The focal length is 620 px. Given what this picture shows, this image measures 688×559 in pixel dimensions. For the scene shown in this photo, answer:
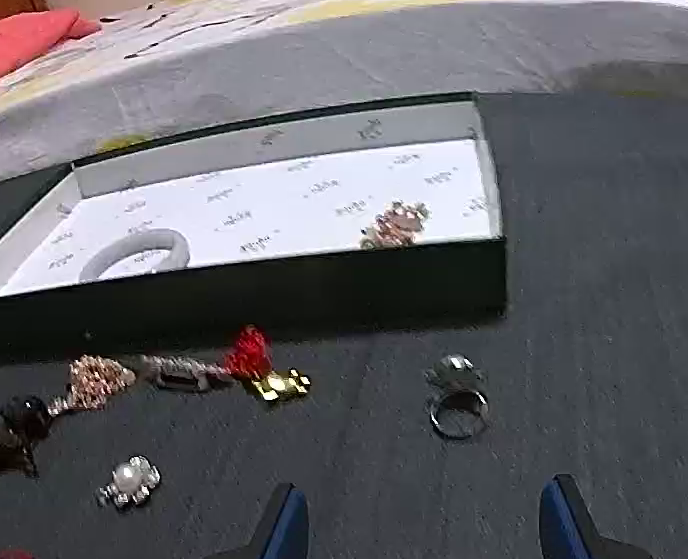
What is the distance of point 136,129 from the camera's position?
0.687 metres

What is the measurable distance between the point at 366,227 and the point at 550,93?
0.312 meters

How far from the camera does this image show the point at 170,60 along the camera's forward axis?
2.162ft

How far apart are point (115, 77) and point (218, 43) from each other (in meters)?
0.143

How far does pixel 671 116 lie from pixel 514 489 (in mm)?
399

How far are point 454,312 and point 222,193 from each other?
22.2 centimetres

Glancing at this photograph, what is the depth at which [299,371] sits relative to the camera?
244 millimetres

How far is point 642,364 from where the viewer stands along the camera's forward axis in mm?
207

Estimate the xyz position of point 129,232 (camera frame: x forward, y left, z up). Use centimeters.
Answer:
(39.8, 14.6, 3.4)

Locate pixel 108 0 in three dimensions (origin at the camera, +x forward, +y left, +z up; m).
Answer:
(2.061, 0.923, 1.076)

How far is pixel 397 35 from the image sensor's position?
0.586m

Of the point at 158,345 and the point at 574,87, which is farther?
the point at 574,87

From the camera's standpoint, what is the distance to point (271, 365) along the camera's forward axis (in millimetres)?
241

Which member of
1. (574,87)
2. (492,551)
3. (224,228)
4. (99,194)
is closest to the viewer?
(492,551)

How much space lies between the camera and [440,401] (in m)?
0.211

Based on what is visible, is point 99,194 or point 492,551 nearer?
point 492,551

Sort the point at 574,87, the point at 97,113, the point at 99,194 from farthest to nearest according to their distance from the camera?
1. the point at 97,113
2. the point at 574,87
3. the point at 99,194

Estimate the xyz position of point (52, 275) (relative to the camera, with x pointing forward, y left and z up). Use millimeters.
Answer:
(371, 192, 7)

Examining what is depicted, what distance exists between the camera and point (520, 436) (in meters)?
0.192

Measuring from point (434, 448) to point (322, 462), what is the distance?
38 millimetres

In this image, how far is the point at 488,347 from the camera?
23.3 cm

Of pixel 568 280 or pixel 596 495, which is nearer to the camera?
pixel 596 495

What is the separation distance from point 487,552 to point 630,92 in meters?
0.529
